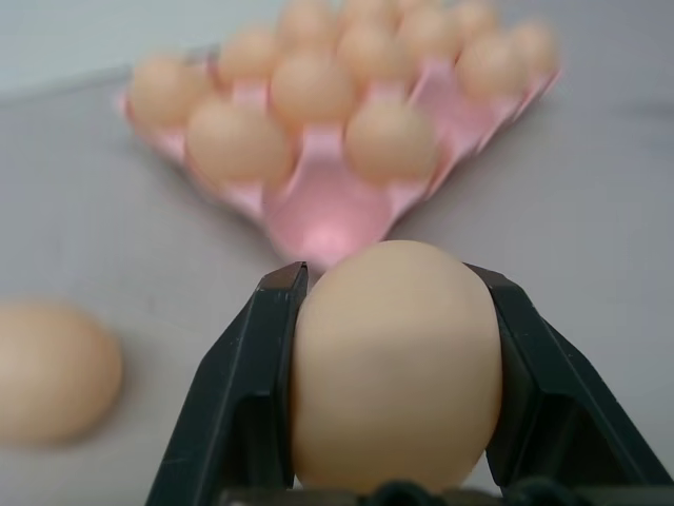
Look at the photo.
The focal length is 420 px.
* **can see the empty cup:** 1.
